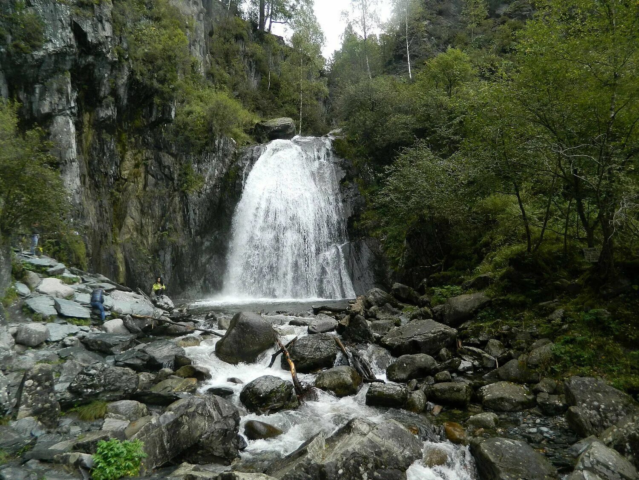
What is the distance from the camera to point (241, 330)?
29.7ft

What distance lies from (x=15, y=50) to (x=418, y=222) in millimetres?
16569

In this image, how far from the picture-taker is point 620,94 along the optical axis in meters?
6.77

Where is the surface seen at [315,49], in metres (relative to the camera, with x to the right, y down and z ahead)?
(-0.38, -19.89, 37.53)

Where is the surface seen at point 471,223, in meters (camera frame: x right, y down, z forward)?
(6.12, -0.67, 14.48)

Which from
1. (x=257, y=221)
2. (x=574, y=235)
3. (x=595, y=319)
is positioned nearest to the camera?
(x=595, y=319)

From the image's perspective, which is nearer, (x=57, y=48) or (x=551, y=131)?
(x=551, y=131)

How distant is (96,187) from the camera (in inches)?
679

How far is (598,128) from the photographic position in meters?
7.41

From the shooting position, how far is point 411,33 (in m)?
36.2

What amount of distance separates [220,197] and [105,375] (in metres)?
16.6

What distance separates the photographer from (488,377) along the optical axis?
7207 millimetres

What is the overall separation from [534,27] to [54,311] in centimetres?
1437

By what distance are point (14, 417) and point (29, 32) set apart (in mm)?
14369

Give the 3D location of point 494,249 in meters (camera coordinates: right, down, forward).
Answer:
(6.48, 0.35, 13.32)

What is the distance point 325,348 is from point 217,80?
28092 mm

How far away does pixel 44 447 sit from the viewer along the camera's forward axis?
4387mm

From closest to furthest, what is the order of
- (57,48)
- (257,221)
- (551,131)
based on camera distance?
(551,131) < (57,48) < (257,221)

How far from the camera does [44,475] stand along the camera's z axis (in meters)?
3.88

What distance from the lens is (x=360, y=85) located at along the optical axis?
82.9 ft

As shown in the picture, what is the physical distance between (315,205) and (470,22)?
26950 millimetres

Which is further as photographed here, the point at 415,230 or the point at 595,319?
the point at 415,230
